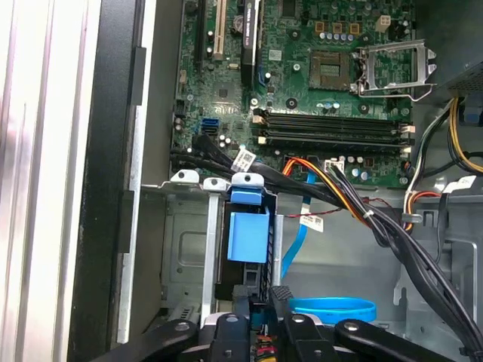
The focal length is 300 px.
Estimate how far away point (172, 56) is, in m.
0.28
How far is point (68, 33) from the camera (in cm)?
33.7
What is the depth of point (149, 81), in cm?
15.9
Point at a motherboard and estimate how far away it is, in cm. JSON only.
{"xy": [272, 69], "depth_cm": 31.3}
